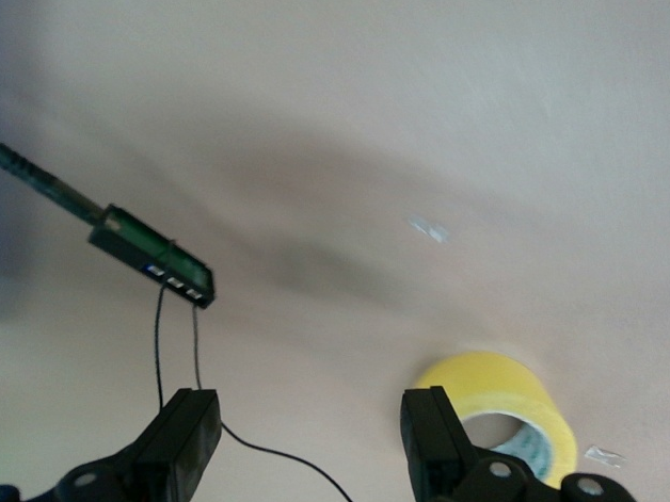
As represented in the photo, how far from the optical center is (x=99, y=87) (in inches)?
10.72

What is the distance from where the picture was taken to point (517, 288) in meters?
0.290

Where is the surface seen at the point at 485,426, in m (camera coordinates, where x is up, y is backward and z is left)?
(-0.142, -0.329, -0.121)

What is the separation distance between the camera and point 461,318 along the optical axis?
0.301 meters

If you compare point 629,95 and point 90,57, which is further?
point 90,57

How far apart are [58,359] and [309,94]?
0.302 m

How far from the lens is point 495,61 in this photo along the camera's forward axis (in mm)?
247

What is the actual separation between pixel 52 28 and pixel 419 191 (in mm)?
257

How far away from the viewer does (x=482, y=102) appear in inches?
10.02

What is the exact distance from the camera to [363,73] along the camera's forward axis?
0.838ft

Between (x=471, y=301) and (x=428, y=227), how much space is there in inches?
2.52

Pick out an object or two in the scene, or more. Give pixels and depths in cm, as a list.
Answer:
- tape (526, 404): 26.6 cm

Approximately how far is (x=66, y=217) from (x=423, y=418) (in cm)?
29.6

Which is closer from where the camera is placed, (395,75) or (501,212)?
(395,75)

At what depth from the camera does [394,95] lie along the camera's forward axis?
25.8cm

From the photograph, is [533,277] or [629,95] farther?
[533,277]

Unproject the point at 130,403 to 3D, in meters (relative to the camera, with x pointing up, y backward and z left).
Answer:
(-0.132, -0.355, 0.177)

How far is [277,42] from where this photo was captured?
254 millimetres
